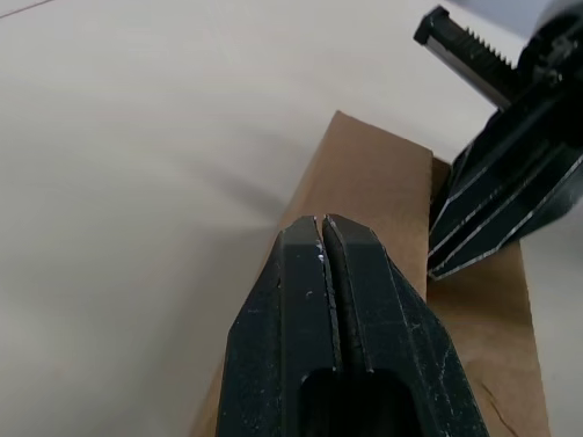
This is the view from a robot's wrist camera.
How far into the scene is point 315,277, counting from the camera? Depth: 7.0 centimeters.
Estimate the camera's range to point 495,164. It's about 12.4 centimeters away.
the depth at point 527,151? Estimated at 12.6 centimeters.
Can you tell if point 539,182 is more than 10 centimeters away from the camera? yes
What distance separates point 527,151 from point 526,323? Just about 4.6 centimeters.
